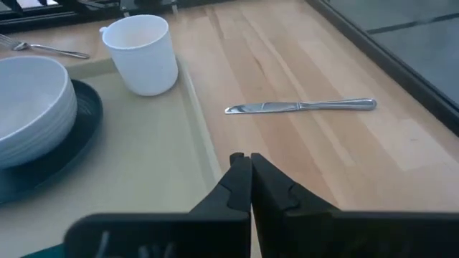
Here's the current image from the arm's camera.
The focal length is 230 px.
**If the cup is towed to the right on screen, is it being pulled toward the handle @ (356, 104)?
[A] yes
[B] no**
A

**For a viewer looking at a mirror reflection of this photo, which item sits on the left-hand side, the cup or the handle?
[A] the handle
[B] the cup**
A

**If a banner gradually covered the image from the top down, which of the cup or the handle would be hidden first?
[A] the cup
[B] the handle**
A

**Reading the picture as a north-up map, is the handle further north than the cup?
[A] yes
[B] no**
B

